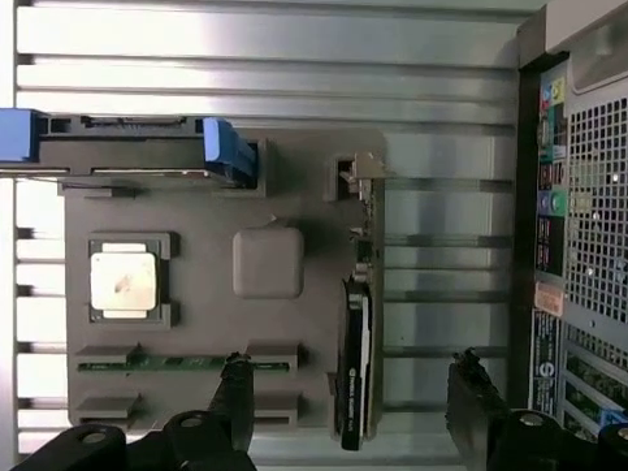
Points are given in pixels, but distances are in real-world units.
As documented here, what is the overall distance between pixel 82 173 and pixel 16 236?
200 millimetres

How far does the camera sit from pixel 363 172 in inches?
9.11

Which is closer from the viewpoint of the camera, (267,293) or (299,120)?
(267,293)

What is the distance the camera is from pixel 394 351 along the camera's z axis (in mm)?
366

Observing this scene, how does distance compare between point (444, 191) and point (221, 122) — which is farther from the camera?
point (444, 191)

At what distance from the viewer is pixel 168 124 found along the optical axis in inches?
7.99

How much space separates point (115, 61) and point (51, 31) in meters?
0.048

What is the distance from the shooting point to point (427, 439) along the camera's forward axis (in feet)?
1.210

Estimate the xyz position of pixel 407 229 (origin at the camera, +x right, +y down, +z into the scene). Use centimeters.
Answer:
(6.6, -0.4, 36.0)

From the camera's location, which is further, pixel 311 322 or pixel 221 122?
pixel 311 322

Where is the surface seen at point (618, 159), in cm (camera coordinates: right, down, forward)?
(15.4, -3.8, 25.1)

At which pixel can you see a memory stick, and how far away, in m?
[163,359], 0.349 m

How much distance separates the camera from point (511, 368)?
1.158ft

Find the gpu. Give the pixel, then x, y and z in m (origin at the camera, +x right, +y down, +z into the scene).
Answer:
(356,357), at (0.024, 0.067, 0.283)

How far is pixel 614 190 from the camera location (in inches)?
10.12

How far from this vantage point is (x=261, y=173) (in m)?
0.314

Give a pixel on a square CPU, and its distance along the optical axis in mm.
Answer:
[125, 281], 340 mm

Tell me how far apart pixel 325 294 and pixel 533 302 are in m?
0.142

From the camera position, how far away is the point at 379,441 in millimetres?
369

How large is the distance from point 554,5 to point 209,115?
0.229 meters

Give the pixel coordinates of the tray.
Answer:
(268, 202)
